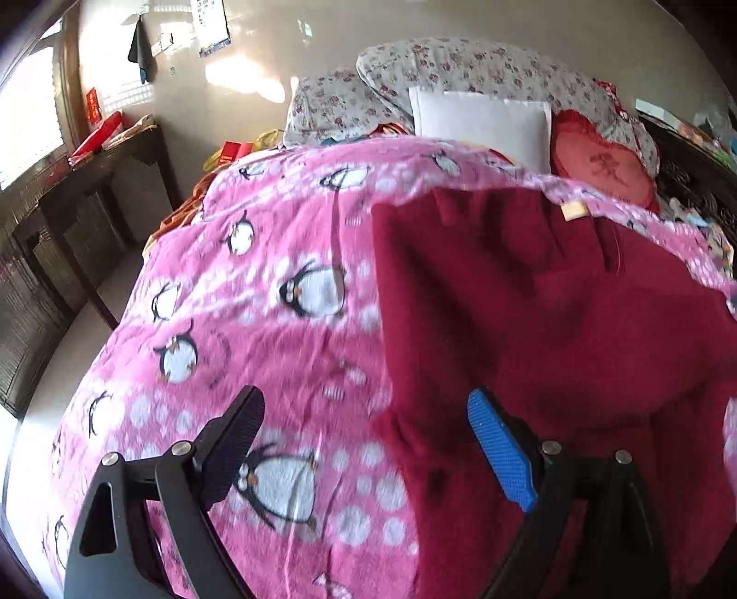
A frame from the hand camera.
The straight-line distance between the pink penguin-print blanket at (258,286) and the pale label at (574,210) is 29 cm.
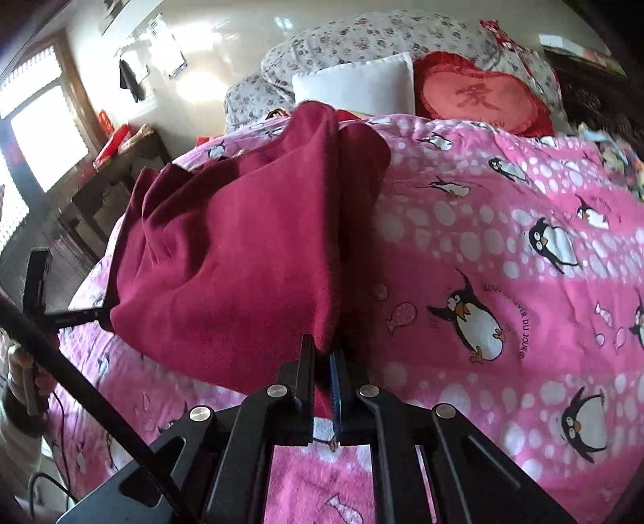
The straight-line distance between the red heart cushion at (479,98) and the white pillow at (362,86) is 32 cm.
